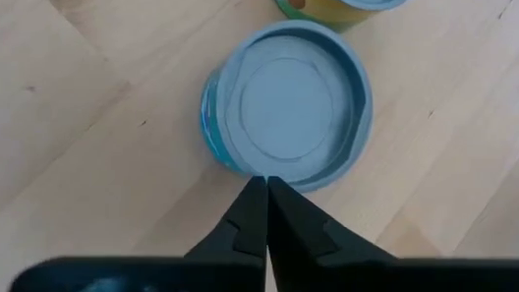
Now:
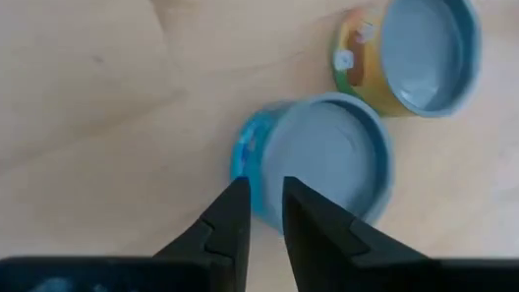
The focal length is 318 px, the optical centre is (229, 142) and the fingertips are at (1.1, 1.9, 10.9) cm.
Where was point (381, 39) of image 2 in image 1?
out of view
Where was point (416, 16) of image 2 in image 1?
out of view
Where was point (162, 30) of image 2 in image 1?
[80, 32]
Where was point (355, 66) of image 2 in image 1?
out of view
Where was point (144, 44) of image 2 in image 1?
[68, 53]
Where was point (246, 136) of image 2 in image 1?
[204, 102]
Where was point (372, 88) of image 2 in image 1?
[318, 5]
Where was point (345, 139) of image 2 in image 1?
[308, 67]
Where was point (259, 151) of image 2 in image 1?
[214, 115]
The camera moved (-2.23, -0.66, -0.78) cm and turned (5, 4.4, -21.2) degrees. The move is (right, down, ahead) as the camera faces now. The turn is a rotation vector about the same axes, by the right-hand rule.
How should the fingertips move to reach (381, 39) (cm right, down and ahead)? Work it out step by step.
Match in image 1: out of view, so can't triangulate
Depth by eye ≈ 13.3 cm
Right of the camera = (x − centre x) × depth / focal length = (381 − 229) × 13.3 / 318 = 6.4 cm
Down from the camera = (y − centre y) × depth / focal length = (39 − 142) × 13.3 / 318 = -4.3 cm
From the fingertips = (right, down, depth) − fingertips = (6.4, -4.3, 13.3) − (1.1, 1.9, 10.9) = (5.3, -6.2, 2.4) cm
If I closed now, would that point be between the fingertips? no
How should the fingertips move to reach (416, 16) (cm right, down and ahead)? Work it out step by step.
Match in image 1: out of view, so can't triangulate
Depth by eye ≈ 15.0 cm
Right of the camera = (x − centre x) × depth / focal length = (416 − 229) × 15.0 / 318 = 8.8 cm
Down from the camera = (y − centre y) × depth / focal length = (16 − 142) × 15.0 / 318 = -5.9 cm
From the fingertips = (right, down, depth) − fingertips = (8.8, -5.9, 15.0) − (1.1, 1.9, 10.9) = (7.7, -7.8, 4.1) cm
If I closed now, would that point be between the fingertips? no
